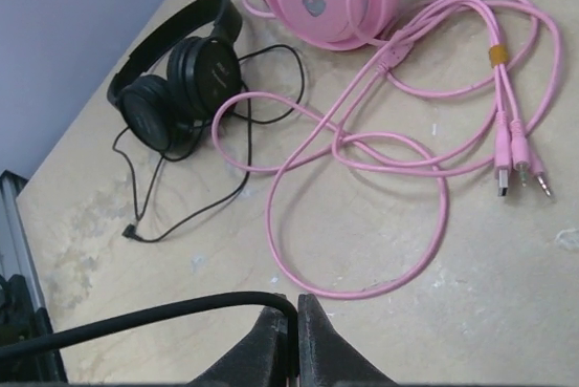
<question>Find the distance between the pink plug at 500,144 and the camera.</question>
<answer>25.4 cm</answer>
<question>Find the distance between the pink ear cup and the camera.</question>
<answer>32.2 cm</answer>
<question>Find the distance between the loose-cabled black headphones and the camera.</question>
<answer>39.3 cm</answer>
<question>Estimate how far the loose-cabled black headphones sits to the left or right of the gripper tips.</question>
<answer>11.7 cm left</answer>
<question>How far to the side of the end effector does the pink ear cup lie?</question>
<answer>1.2 cm right</answer>
